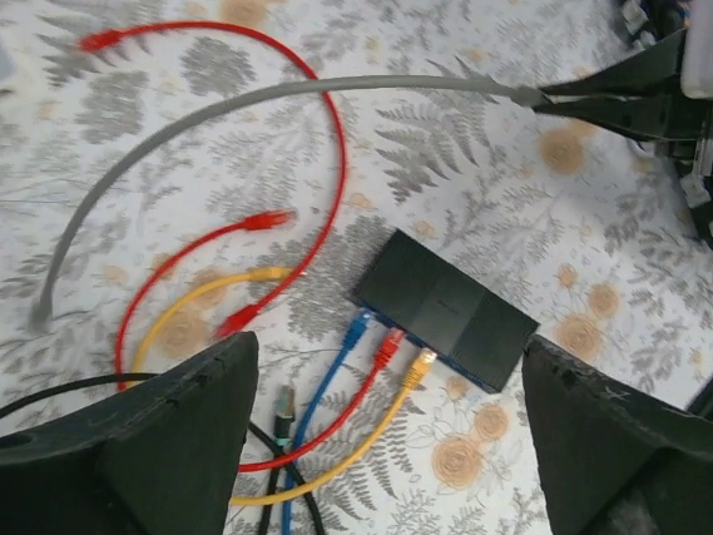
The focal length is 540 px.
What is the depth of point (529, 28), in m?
0.521
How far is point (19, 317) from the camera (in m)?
0.400
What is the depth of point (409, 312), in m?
0.417
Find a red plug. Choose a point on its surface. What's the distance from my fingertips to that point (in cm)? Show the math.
Where the fingertips would meet: at (385, 344), depth ≈ 14.9 cm
Red plug: at (100, 39), depth ≈ 45.2 cm
Forward = object depth - fingertip depth = 45.2 - 14.9 = 30.3 cm
Right of the fingertips ≈ -24.6 cm
Down from the fingertips ≈ -21.9 cm
Straight-line distance = √(forward² + right² + down²) = √(30.3² + (-24.6)² + (-21.9)²) = 44.8 cm
